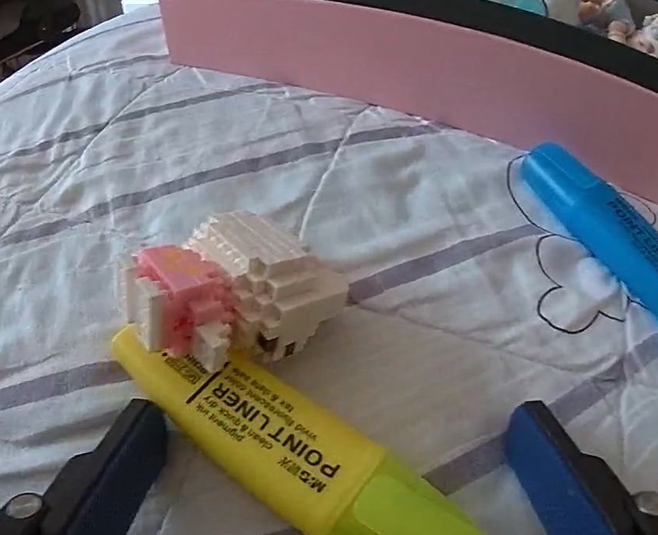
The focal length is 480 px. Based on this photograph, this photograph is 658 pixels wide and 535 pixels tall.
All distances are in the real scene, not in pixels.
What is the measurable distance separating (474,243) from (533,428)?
2.80 inches

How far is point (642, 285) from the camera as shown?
5.18 inches

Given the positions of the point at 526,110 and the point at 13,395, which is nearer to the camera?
the point at 13,395

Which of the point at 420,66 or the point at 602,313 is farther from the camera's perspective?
the point at 420,66

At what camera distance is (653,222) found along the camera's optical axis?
15.9 centimetres

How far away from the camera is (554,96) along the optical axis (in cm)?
16.5

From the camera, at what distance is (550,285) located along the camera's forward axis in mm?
141

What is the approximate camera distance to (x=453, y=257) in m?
0.148

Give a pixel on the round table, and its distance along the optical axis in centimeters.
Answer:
(29, 181), 17.5 centimeters

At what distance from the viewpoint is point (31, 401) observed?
11.2cm

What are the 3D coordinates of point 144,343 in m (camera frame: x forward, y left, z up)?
(0.107, 0.044, -0.018)

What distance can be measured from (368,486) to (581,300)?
0.300 ft

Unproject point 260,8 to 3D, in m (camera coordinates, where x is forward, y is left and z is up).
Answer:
(0.197, 0.031, 0.119)

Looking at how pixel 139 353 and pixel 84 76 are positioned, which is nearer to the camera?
pixel 139 353

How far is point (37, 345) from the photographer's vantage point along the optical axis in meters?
0.124

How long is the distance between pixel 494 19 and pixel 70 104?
0.668ft

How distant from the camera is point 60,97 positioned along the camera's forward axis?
220 mm

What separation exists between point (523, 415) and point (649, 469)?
4.5cm

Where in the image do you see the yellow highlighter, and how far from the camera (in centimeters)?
(295, 447), 9.7 centimeters
